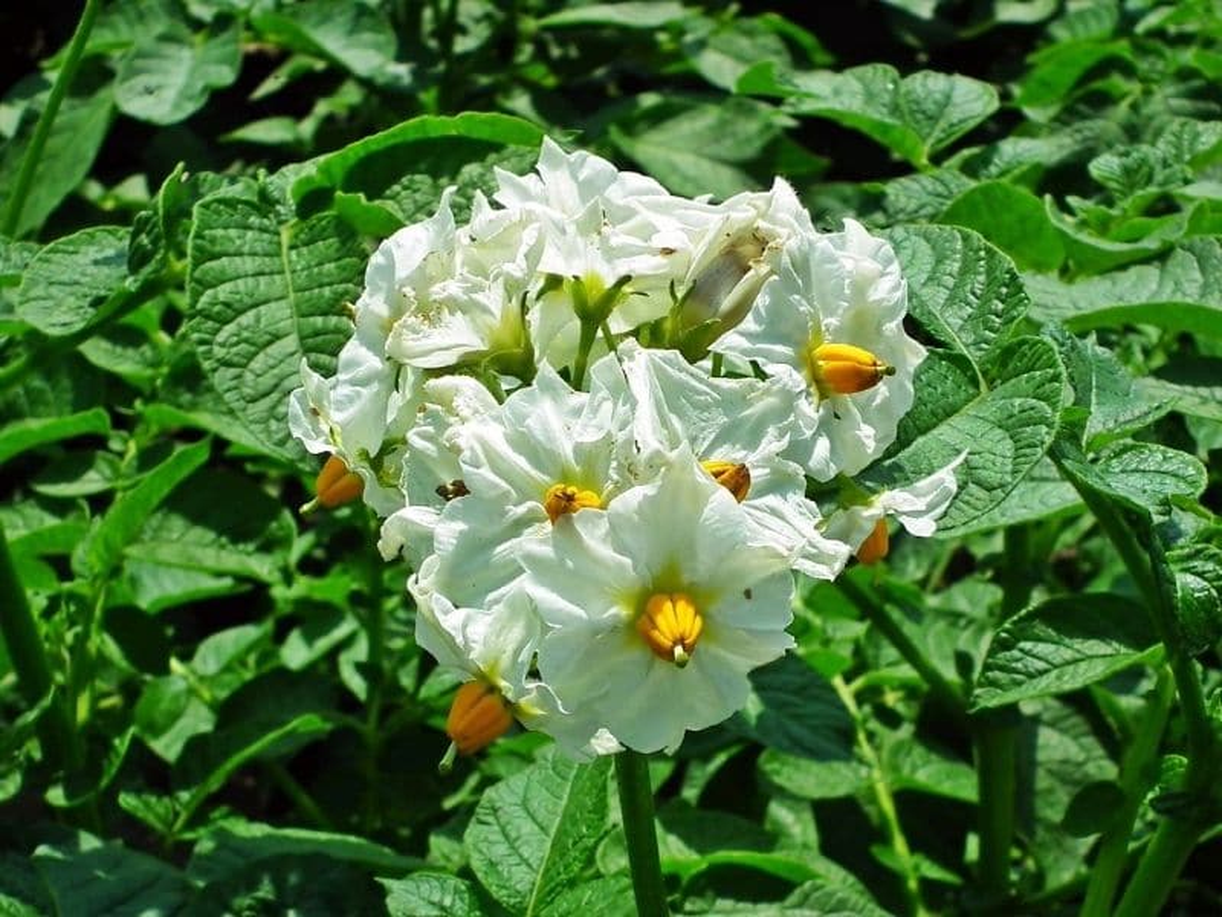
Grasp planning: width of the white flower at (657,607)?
about 2.8 centimeters

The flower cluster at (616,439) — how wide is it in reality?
about 6.5 centimeters

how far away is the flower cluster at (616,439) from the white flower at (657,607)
about 1.9 centimeters

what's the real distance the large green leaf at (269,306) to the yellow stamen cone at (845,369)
about 8.3 centimeters

